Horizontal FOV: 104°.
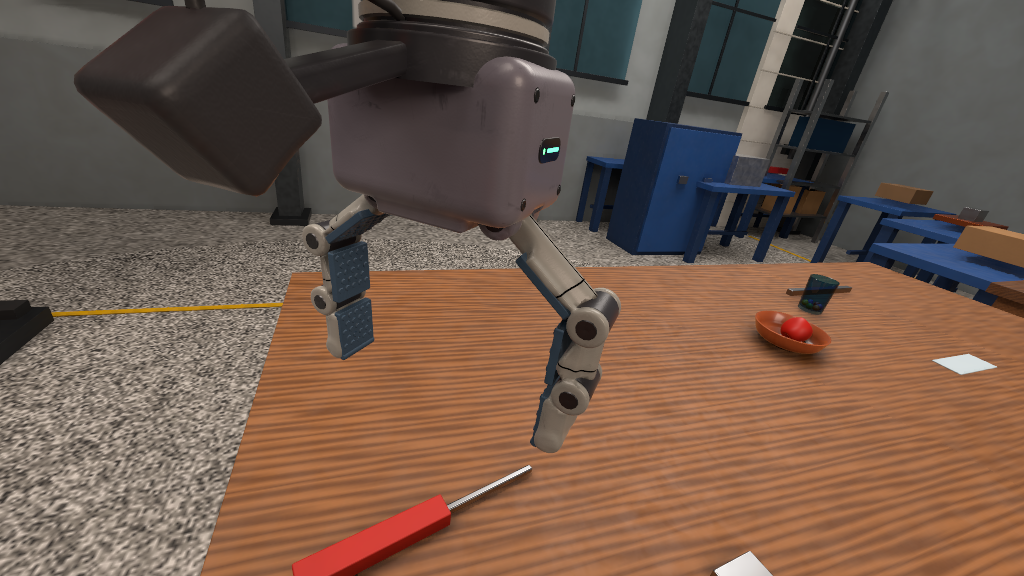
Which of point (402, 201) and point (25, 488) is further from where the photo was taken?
point (25, 488)

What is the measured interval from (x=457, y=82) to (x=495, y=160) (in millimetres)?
23

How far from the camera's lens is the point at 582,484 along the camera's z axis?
1.677 feet

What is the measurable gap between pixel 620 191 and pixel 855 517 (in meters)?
3.972

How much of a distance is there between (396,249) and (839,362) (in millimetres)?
3078

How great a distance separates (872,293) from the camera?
132.9 centimetres

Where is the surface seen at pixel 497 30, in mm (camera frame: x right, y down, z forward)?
(-4, -73, 114)

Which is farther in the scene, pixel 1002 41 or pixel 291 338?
pixel 1002 41

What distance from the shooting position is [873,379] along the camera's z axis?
0.835 meters

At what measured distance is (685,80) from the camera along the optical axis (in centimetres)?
433.8

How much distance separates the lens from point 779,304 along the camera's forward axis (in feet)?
3.736

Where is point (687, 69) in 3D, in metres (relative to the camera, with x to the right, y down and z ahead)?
(1.872, -2.330, 4.289)

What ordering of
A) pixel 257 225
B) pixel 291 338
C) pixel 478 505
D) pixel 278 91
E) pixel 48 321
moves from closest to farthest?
pixel 278 91 → pixel 478 505 → pixel 291 338 → pixel 48 321 → pixel 257 225

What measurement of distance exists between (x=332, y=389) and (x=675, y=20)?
203.12 inches

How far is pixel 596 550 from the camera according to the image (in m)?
0.437

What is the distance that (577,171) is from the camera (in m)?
4.701

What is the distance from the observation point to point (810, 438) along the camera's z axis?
0.645m

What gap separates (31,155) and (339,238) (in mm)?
4771

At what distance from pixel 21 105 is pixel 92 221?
921 millimetres

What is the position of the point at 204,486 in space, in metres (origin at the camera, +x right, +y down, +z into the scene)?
(-1.014, 0.655, 1.326)

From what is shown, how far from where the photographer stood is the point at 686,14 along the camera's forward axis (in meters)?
4.143

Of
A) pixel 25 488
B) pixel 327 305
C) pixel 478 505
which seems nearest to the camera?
pixel 327 305
